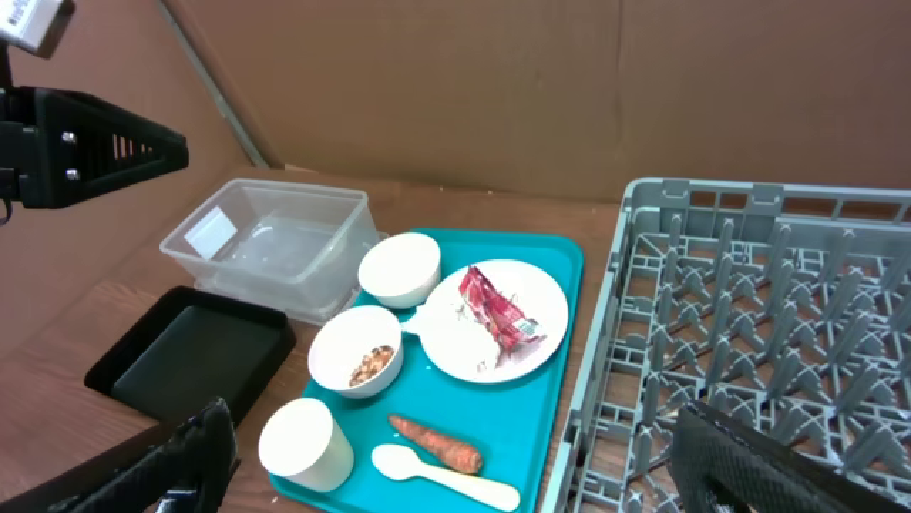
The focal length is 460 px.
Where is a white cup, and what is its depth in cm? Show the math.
Position in the image: (305, 448)
Edges: (266, 425), (352, 460)
Apparent size = sqrt((352 - 266)**2 + (460 - 425)**2) = 93 px
Physical size ~ 9.6 cm
Distance from the camera = focal length * physical size / apparent size = 460 * 9.6 / 93 = 47.5 cm
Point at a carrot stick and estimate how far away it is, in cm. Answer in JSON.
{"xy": [460, 456], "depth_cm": 45.9}
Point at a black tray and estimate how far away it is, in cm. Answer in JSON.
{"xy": [204, 349], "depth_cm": 68.9}
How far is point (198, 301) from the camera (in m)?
0.751
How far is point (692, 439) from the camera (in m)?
0.088
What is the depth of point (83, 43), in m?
0.813
